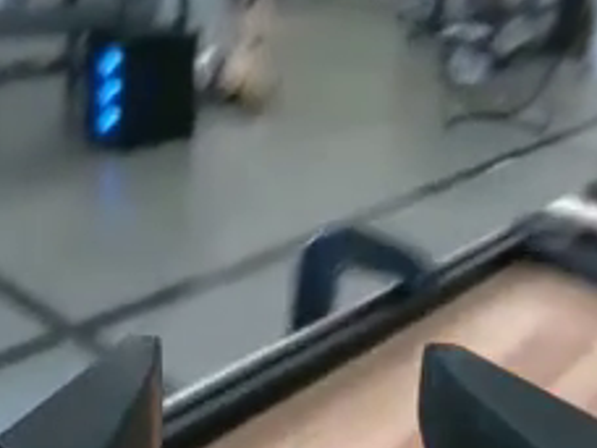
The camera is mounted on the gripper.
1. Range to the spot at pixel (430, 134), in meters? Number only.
4.26
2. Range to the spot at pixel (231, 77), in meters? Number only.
4.75
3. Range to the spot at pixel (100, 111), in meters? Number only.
3.77
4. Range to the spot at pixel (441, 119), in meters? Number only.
4.50
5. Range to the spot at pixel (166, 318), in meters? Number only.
2.43
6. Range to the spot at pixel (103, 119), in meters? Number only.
3.77
